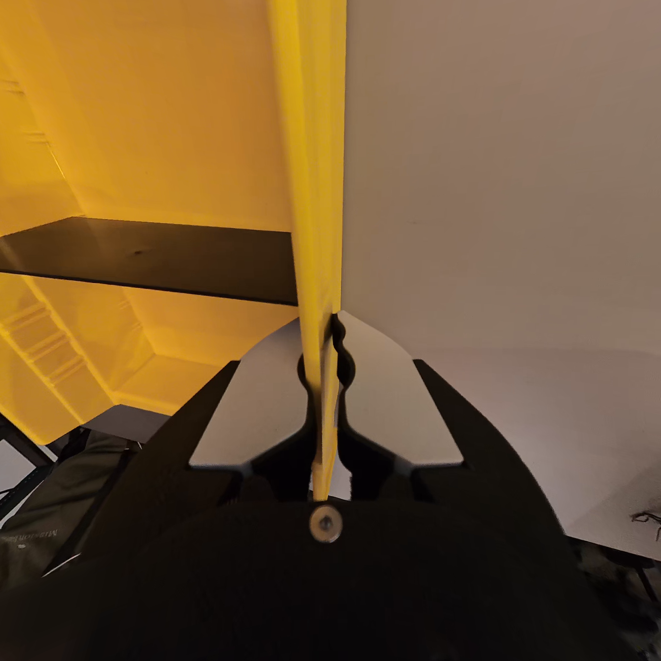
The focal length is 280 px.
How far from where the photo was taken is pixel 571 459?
0.219 metres

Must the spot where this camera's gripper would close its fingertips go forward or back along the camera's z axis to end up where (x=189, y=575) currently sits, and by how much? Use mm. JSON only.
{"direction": "back", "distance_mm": 101}

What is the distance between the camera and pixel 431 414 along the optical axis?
0.249 feet

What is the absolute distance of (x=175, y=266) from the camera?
132 mm

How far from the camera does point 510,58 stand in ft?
0.345

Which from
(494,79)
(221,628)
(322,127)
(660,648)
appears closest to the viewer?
(221,628)

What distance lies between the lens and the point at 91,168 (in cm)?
16.6

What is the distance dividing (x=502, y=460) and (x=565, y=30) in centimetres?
14.7

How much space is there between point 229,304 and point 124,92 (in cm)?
12.0

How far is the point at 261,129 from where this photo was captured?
0.443 ft

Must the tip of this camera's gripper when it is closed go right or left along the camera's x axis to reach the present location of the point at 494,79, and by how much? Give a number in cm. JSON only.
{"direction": "right", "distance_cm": 6.6}

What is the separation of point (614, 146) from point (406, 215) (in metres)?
0.083

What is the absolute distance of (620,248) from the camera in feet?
0.431

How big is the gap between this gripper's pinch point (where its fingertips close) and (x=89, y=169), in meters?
0.170

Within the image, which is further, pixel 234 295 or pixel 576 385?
pixel 576 385

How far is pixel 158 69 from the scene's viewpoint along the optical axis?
0.131 metres

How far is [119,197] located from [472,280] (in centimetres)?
21.8

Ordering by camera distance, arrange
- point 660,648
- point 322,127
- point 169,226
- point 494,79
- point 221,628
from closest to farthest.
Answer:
point 221,628
point 322,127
point 494,79
point 169,226
point 660,648

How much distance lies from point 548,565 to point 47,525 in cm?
57.7

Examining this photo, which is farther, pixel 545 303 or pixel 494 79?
pixel 545 303

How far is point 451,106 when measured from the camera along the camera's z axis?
117 mm

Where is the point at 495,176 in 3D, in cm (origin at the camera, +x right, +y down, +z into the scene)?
(7.6, -7.1, 12.7)

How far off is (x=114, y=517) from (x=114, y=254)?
0.135 meters

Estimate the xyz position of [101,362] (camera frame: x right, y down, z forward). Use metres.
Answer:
(-0.179, 0.025, 0.216)

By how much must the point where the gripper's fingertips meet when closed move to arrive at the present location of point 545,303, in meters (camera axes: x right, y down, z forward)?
(0.121, -0.008, 0.010)

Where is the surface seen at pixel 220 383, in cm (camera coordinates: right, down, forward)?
(-3.4, 1.6, 8.7)
